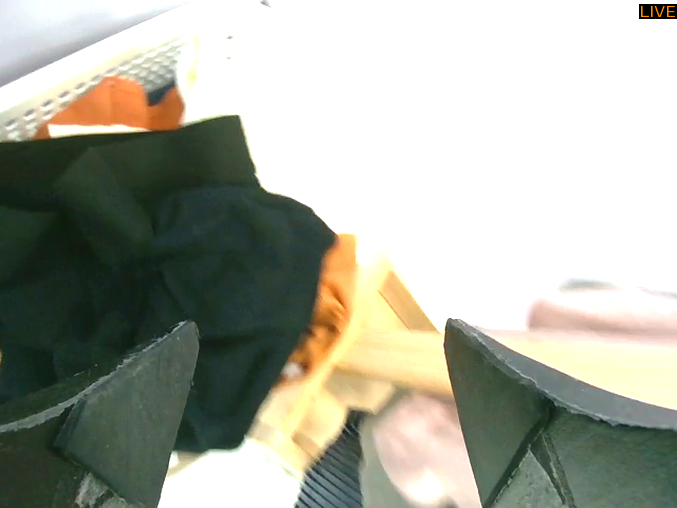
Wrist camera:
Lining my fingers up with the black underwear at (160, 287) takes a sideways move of 8 centimeters left.
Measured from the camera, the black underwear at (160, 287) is 20 centimeters away.
